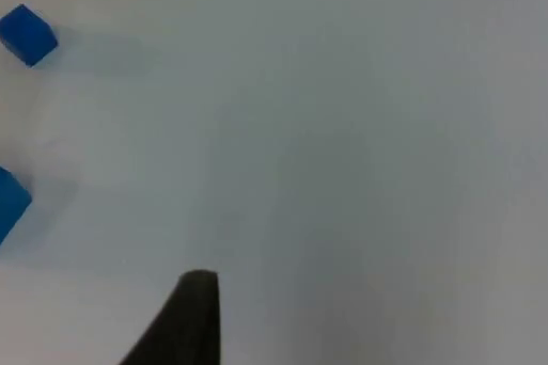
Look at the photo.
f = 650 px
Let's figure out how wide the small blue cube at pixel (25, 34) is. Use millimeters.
34

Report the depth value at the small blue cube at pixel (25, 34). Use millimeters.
476

